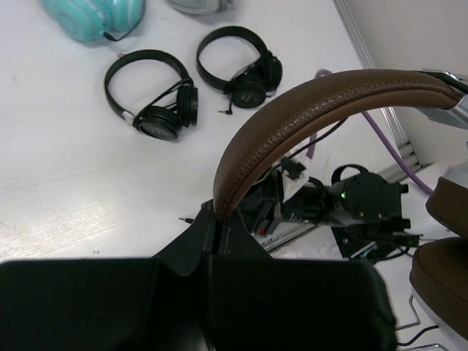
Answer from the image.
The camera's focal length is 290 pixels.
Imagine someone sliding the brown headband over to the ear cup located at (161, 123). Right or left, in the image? left
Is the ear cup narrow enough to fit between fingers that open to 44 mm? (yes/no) no
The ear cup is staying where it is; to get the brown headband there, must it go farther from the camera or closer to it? farther
